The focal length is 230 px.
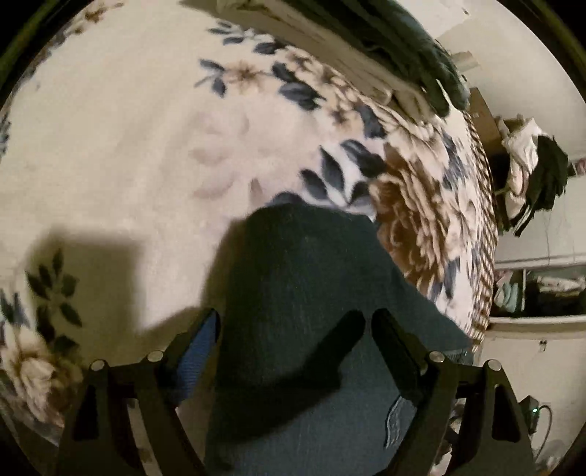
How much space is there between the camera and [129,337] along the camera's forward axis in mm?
93

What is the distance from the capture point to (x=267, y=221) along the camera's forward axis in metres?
0.127

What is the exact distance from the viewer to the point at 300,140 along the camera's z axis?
14.9 cm

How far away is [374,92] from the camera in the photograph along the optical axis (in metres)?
0.195

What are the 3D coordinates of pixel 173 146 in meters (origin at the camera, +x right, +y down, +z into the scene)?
(-0.073, -0.061, 0.110)

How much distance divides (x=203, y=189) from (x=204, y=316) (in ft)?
0.233

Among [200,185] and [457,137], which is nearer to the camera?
[200,185]

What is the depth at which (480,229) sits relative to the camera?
32.4 centimetres

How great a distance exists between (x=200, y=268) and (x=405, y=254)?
175 mm

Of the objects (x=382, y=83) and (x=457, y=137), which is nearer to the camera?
(x=382, y=83)

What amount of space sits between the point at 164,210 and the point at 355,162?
0.147 meters

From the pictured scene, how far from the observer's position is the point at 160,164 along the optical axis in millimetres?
107

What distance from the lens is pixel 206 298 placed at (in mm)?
119

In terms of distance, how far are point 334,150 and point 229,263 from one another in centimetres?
11.6

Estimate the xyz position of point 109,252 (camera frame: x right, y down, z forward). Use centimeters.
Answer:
(-10.2, 0.2, 9.2)

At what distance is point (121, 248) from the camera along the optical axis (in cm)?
9.6

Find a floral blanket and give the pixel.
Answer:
(109, 147)

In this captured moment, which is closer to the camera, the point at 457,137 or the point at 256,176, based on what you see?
the point at 256,176
